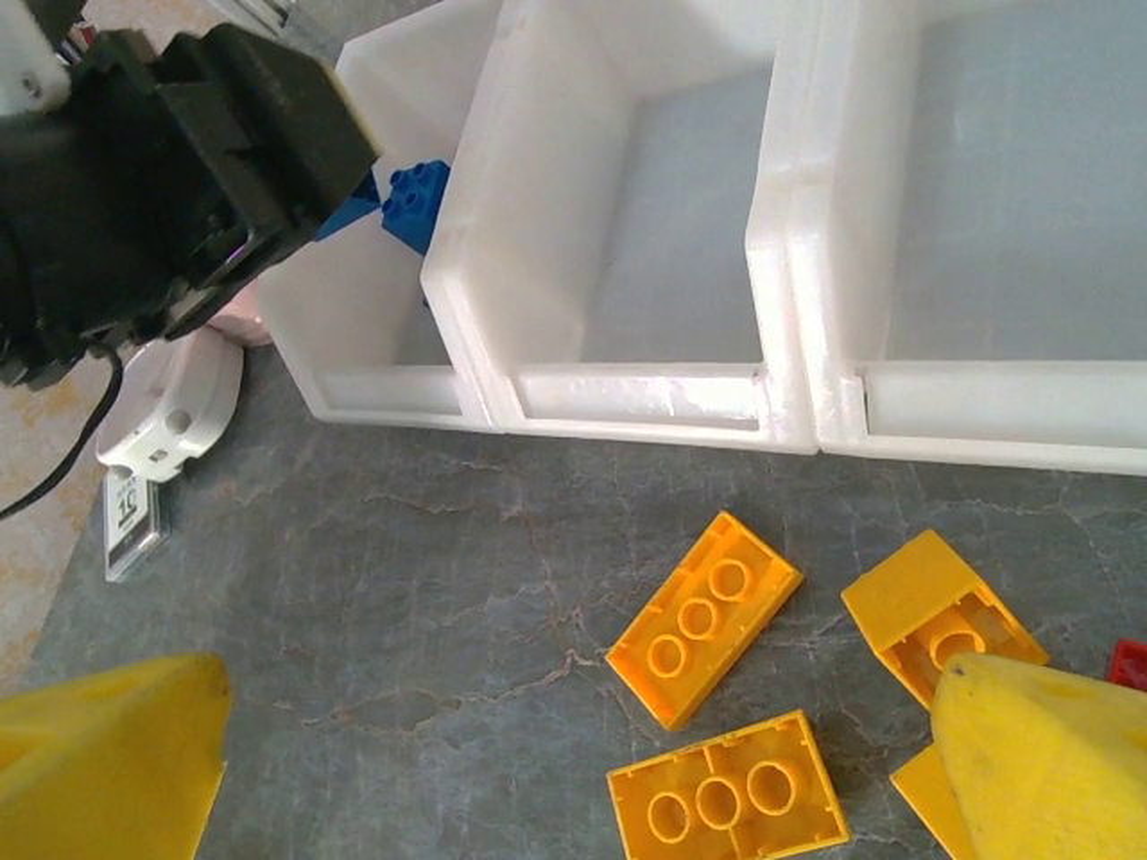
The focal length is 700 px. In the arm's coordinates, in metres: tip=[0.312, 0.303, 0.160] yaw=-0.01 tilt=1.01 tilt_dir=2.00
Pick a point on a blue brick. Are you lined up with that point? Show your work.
Blue brick: pixel (413, 206)
Spot straight below the gripper: (858, 711)
Gap right in the image: about -0.153 m
Gap up in the image: about 0.220 m
Image right, in the arm's axes = (cos(yaw), sin(yaw)) = (cos(-0.01), sin(-0.01)) = (1.000, -0.010)
Image up, in the arm's axes = (-sin(yaw), cos(yaw)) = (0.010, 1.000)
Move = gap right * image right + gap up * image up = -0.153 * (1.000, -0.010) + 0.220 * (0.010, 1.000) = (-0.151, 0.222) m
New position = tip + move = (0.312, 0.303) + (-0.151, 0.222) = (0.161, 0.525) m
Length of the move = sqrt((-0.151)^2 + 0.222^2) = 0.268 m
Lined up (within 0.02 m)? 0.268 >= 0.02, so no
